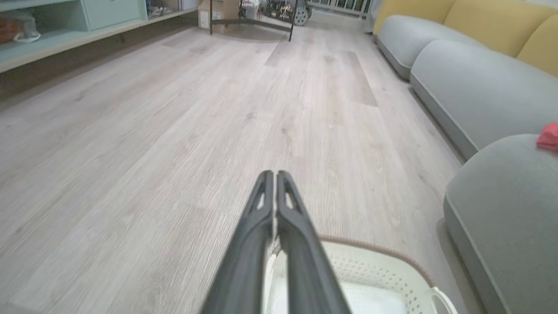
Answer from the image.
Which is closest to the camera between point (107, 76) and point (93, 121)? Reply in plain English. Comparing how far point (107, 76) and point (93, 121) are from the camera, the nearer is point (93, 121).
Which is closest to the camera between point (196, 239) and point (212, 64)? Reply in plain English. Comparing how far point (196, 239) and point (212, 64) are from the camera, the nearer is point (196, 239).
Which is closest to the camera between point (432, 73) and point (214, 145)? Reply in plain English. Comparing how far point (432, 73) and point (214, 145) are from the camera, the nearer is point (214, 145).
From the camera, how far is point (29, 4)? Answer in inches. Reply in plain English. From the viewpoint of this photo, point (29, 4) is 32.8 inches away.
Estimate the true distance between point (432, 73) and point (29, 4). Answer in inches. Reply in plain English. distance from point (432, 73) to point (29, 4) is roughly 75.0 inches
Please determine how far apart point (107, 76) and point (212, 64) are. Answer in inches. Reply in plain English. The Euclidean distance from point (107, 76) to point (212, 64) measures 22.6 inches.
If you measured straight from point (196, 239) to point (214, 145) with a ruler, what would you get? Answer in inches. Reply in plain English. The segment joining point (196, 239) and point (214, 145) has a length of 14.9 inches.
